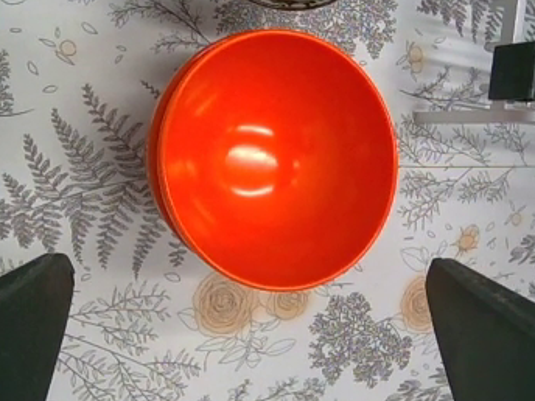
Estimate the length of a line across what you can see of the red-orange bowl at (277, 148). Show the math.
Real size ≈ 11.2 cm
Edge pixels: (276, 30), (276, 289)
Apparent size = 289 - 30 = 259 px
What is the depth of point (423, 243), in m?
0.405
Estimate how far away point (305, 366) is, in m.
0.376
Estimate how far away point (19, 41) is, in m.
0.282
